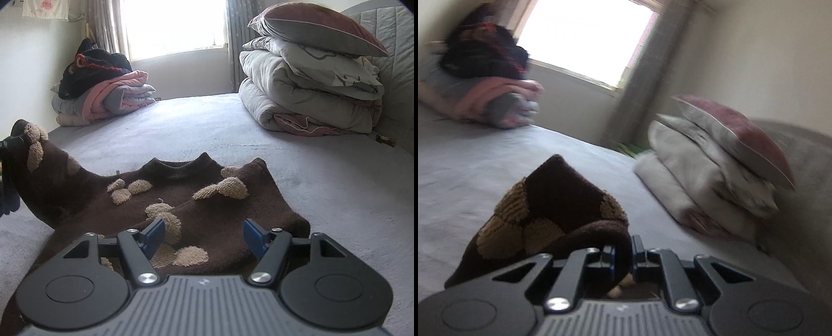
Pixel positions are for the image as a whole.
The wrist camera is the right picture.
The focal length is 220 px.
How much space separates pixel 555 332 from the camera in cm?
4.3

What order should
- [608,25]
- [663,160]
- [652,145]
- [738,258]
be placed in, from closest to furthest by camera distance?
[738,258]
[663,160]
[652,145]
[608,25]

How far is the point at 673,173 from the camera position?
884 mm

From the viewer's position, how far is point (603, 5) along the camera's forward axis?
2.12 metres

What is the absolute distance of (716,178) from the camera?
667 mm

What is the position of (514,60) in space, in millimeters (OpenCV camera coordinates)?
(-530, -539, 882)

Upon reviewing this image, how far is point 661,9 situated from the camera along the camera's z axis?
2064 millimetres

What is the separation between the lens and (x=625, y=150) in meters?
2.24

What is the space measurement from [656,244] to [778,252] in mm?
651

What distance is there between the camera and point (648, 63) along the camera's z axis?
2.19 metres

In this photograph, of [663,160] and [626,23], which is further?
[626,23]

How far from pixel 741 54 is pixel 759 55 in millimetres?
245

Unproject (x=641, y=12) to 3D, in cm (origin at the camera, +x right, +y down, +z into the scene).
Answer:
(20.0, -195.4, 224.4)

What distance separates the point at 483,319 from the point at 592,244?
0.290 ft

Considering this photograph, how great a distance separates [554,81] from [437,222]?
7.332ft

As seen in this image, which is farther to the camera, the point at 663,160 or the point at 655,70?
the point at 655,70

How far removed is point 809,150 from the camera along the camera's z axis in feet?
2.68
